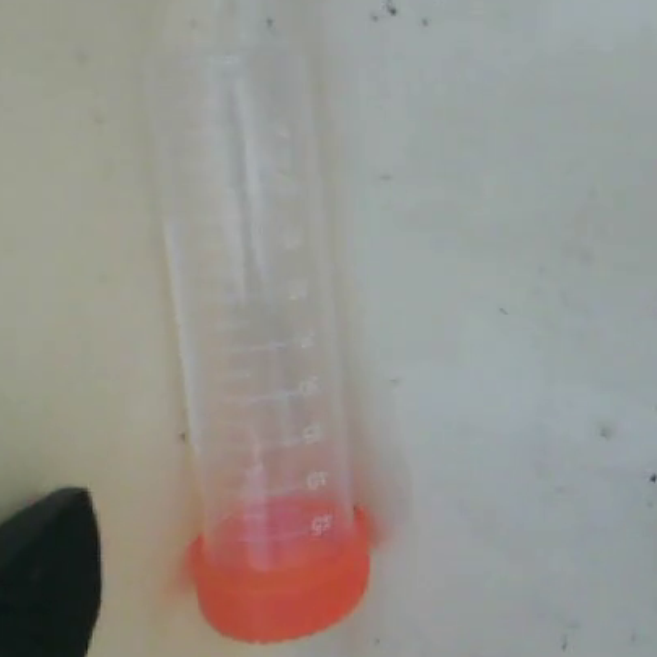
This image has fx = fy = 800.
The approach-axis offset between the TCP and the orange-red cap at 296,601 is 8 mm.
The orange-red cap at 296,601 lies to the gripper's left.
